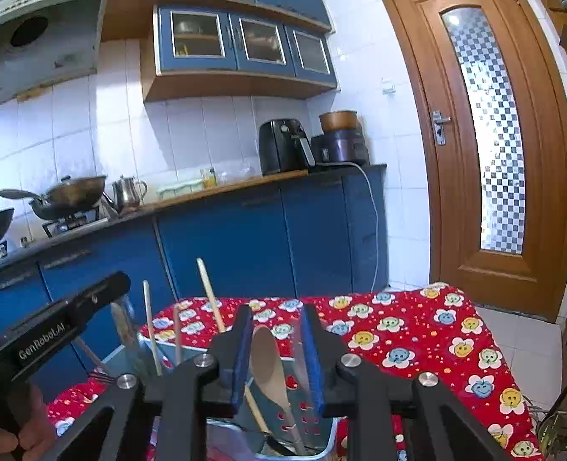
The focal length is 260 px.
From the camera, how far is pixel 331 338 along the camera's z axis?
0.093m

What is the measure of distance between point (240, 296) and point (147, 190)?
2.233 ft

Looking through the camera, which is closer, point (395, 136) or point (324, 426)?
point (324, 426)

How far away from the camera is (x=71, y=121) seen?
2.646 feet

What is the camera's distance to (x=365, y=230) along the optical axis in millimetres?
1339

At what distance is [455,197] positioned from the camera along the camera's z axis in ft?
3.662

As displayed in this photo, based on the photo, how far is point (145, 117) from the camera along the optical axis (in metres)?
1.043

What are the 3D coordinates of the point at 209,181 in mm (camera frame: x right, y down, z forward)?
(-356, -242, 1207)

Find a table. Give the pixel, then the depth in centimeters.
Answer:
(421,333), 29.2 centimeters

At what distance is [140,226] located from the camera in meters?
0.648

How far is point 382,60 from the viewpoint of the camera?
46.03 inches

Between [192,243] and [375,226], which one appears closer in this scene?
[192,243]

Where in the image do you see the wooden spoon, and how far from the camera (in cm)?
[269, 371], 15.2 cm

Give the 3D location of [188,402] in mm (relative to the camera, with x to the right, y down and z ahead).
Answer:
(-26, 46, 55)

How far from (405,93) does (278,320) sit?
134.8 centimetres

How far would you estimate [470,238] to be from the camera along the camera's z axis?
1.099 metres

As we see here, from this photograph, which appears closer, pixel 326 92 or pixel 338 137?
pixel 338 137

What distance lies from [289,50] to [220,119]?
0.551 meters

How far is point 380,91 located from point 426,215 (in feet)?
2.452
